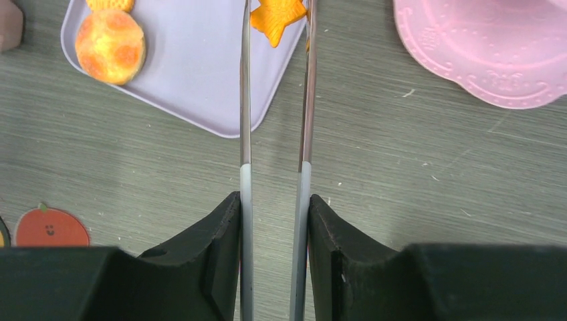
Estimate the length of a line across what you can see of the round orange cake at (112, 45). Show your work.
Real span ≈ 6.2 cm
Edge pixels: (76, 39), (145, 52)
Span in pixels = sqrt((145 - 76)^2 + (52 - 39)^2) = 70 px
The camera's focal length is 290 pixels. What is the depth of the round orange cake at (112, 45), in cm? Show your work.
Depth = focal length * real span / span in pixels = 290 * 6.2 / 70 = 25.7 cm
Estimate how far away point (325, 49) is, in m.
0.284
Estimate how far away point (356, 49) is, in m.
0.282
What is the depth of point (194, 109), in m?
0.296
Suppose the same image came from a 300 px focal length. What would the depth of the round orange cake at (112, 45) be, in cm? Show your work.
Depth = focal length * real span / span in pixels = 300 * 6.2 / 70 = 26.6 cm
